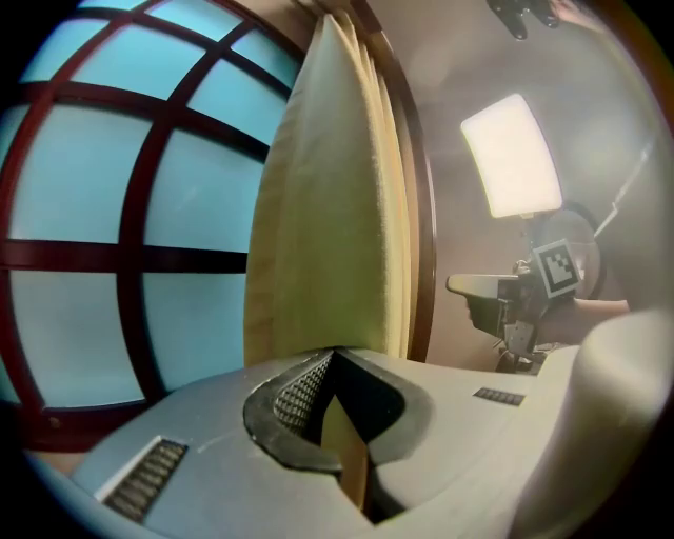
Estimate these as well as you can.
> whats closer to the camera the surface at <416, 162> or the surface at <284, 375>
Looks like the surface at <284, 375>.
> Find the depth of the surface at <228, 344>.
I'd say 0.270 m.
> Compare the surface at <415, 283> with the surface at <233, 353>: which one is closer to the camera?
The surface at <233, 353>, I think.
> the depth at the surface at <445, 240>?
Somewhere near 0.538 m.
